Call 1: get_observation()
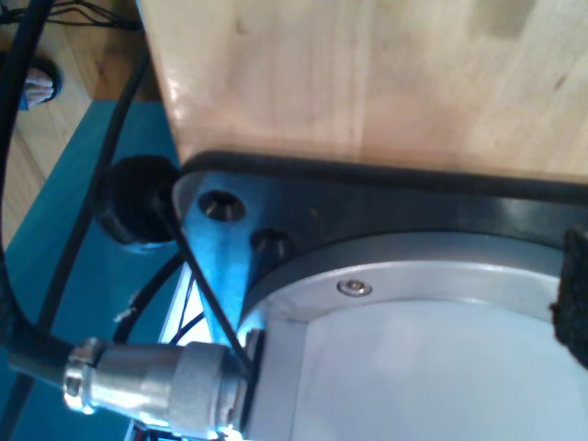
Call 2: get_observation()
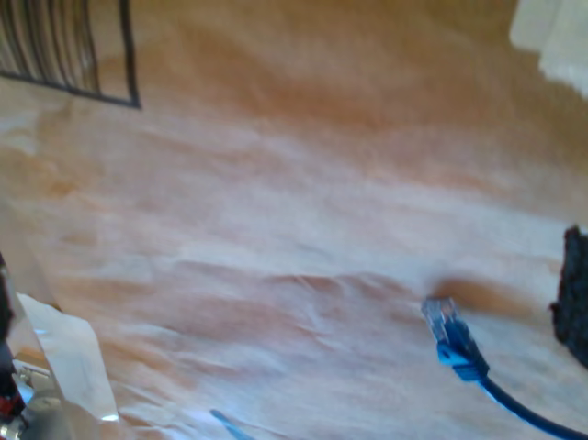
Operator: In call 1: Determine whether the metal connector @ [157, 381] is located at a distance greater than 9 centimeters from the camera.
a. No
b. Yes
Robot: b.
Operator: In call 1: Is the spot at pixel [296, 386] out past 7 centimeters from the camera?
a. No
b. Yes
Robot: b.
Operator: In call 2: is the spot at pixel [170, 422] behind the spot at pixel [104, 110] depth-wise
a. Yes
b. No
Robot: a.
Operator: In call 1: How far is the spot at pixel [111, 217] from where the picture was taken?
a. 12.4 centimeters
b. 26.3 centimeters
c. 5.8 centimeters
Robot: a.
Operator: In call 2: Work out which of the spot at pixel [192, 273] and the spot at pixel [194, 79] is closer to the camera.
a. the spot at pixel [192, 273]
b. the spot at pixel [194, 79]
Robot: b.
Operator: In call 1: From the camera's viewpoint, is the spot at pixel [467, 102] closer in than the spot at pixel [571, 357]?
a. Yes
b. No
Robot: a.
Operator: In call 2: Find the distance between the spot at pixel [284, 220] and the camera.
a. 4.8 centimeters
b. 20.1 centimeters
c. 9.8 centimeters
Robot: b.
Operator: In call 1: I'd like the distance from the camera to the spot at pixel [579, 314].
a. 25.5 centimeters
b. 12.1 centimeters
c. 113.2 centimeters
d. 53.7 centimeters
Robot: b.
